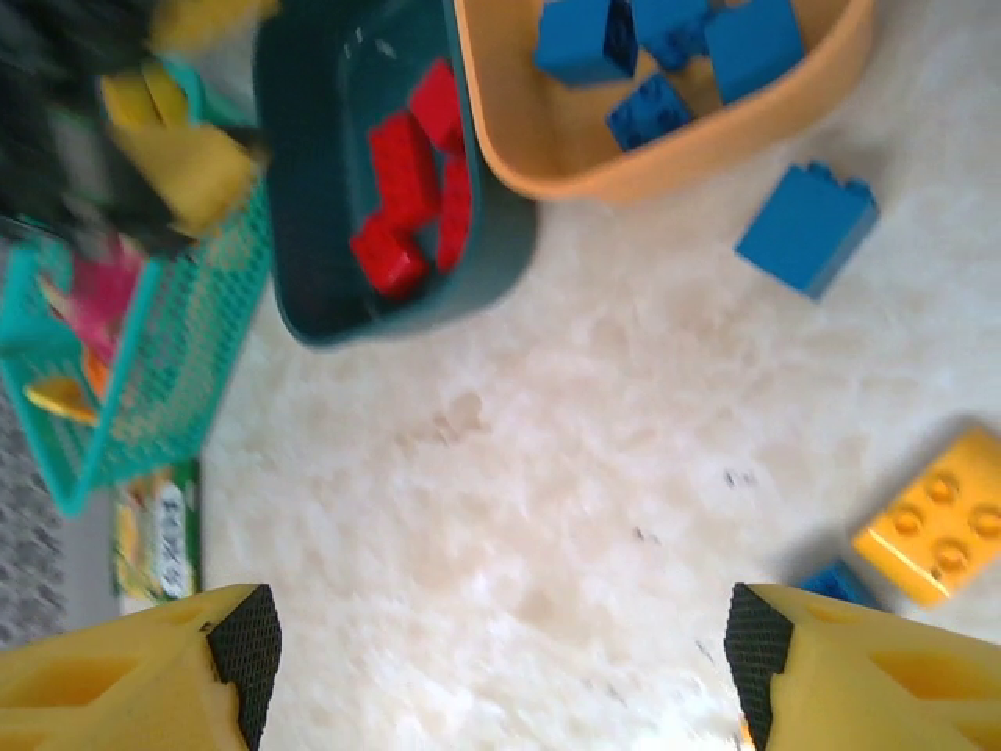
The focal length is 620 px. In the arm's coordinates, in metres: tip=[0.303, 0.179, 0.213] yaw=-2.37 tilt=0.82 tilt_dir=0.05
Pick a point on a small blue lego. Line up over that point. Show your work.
Small blue lego: pixel (837, 584)
Spot straight below the gripper: (809, 486)
Offset right in the picture ≈ 0.013 m
Offset up in the picture ≈ -0.032 m
Picture right, in the arm's axes = (cos(yaw), sin(yaw)) = (cos(-2.37), sin(-2.37)) = (-0.717, -0.697)
Picture up, in the arm's axes = (-sin(yaw), cos(yaw)) = (0.697, -0.717)
Move = offset right × picture right + offset up × picture up = 0.013 × (-0.717, -0.697) + (-0.032) × (0.697, -0.717) = (-0.032, 0.014) m
Target = tip + move = (0.303, 0.179) + (-0.032, 0.014) = (0.271, 0.193) m
Distance to move = √((-0.032)² + 0.014²) = 0.035 m
Lined up already (within 0.02 m)? 0.035 ≥ 0.02, so no
